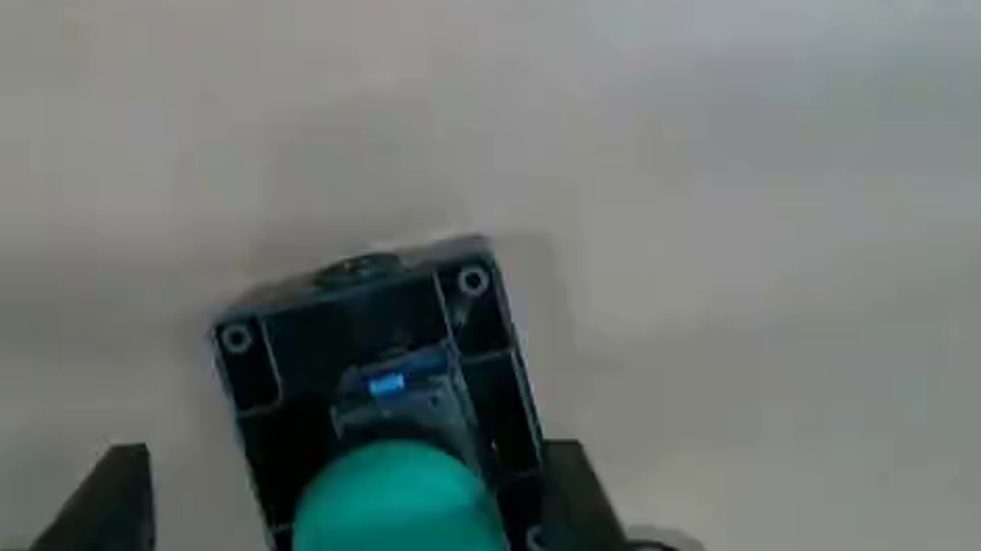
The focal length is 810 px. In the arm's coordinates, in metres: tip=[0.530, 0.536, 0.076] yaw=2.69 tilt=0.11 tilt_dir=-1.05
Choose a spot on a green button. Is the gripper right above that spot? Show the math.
Green button: pixel (398, 531)
Where the gripper would land: (358, 443)
Offset right in the image ≈ 0.009 m
Offset up in the image ≈ -0.014 m
Image right, in the arm's axes = (cos(yaw), sin(yaw)) = (cos(2.69), sin(2.69)) = (-0.900, 0.436)
Image up, in the arm's axes = (-sin(yaw), cos(yaw)) = (-0.436, -0.900)
Move = offset right * image right + offset up * image up = 0.009 * (-0.900, 0.436) + (-0.014) * (-0.436, -0.900) = (-0.002, 0.017) m
Target = tip + move = (0.530, 0.536) + (-0.002, 0.017) = (0.528, 0.553) m
Distance to move = sqrt((-0.002)^2 + 0.017^2) = 0.017 m
Lined up (within 0.02 m)? 0.017 < 0.02, so yes
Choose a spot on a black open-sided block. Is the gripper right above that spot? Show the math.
Black open-sided block: pixel (314, 348)
Where the gripper would land: (358, 443)
Offset right in the image ≈ -0.015 m
Offset up in the image ≈ 0.010 m
Image right, in the arm's axes = (cos(yaw), sin(yaw)) = (cos(2.69), sin(2.69)) = (-0.900, 0.436)
Image up, in the arm's axes = (-sin(yaw), cos(yaw)) = (-0.436, -0.900)
Move = offset right * image right + offset up * image up = -0.015 * (-0.900, 0.436) + 0.010 * (-0.436, -0.900) = (0.009, -0.016) m
Target = tip + move = (0.530, 0.536) + (0.009, -0.016) = (0.539, 0.520) m
Distance to move = sqrt(0.009^2 + (-0.016)^2) = 0.018 m
Lined up (within 0.02 m)? 0.018 < 0.02, so yes
